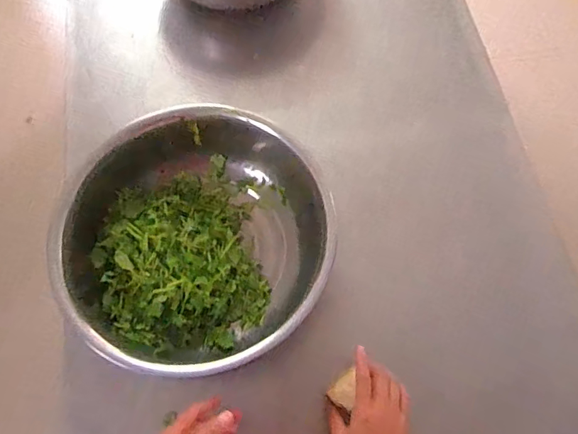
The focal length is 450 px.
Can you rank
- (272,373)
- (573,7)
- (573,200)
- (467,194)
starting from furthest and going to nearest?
1. (573,200)
2. (573,7)
3. (467,194)
4. (272,373)

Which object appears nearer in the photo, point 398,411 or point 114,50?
point 398,411

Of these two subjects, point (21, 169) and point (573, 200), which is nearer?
point (21, 169)

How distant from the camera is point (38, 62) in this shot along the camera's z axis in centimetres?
168.3

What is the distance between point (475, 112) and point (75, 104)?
725mm

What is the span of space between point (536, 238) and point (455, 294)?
0.493 ft

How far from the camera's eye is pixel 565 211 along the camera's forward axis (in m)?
2.317

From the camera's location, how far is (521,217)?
727 mm

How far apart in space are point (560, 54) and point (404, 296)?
193.0 cm

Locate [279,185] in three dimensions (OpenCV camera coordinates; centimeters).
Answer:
(-1.5, -5.1, 74.2)

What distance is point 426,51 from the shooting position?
871 mm

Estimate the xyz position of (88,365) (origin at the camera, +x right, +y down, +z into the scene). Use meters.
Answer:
(-0.294, 0.219, 0.669)

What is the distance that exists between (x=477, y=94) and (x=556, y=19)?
1718 millimetres

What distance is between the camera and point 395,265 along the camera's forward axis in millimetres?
765

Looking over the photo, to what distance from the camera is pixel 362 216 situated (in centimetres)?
77.4

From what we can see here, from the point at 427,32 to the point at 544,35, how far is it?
5.443ft

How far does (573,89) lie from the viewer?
207.0 centimetres

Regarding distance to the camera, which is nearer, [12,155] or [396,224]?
[396,224]

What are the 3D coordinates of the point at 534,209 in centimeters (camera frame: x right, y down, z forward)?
(39.2, -1.3, 72.5)

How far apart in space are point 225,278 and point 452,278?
14.59 inches

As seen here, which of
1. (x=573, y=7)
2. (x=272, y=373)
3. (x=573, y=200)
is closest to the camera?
(x=272, y=373)

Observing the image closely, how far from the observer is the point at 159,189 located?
0.723m

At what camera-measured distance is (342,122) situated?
82.5 cm
